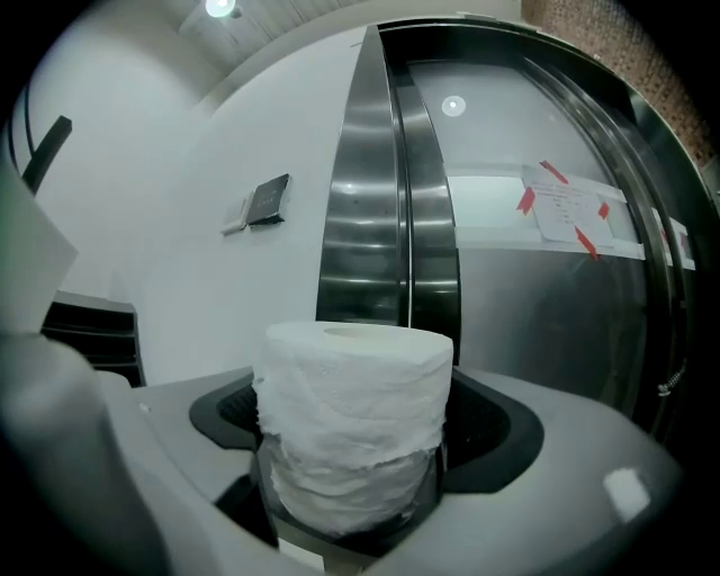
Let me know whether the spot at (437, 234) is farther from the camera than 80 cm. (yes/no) No.
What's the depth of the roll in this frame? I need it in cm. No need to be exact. 5 cm.
